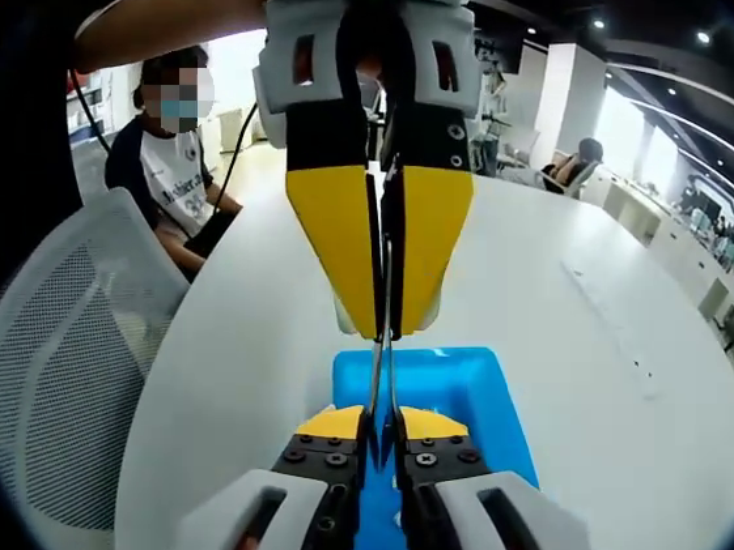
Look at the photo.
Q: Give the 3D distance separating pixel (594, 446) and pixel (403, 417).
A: 9.5 in
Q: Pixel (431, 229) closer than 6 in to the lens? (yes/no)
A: yes
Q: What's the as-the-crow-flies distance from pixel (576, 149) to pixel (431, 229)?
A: 172.7 in
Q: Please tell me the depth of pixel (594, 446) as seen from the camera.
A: 6.3 in
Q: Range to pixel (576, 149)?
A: 110.3 in
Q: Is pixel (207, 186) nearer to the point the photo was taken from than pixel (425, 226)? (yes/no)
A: no
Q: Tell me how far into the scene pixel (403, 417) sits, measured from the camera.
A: 3.7 in
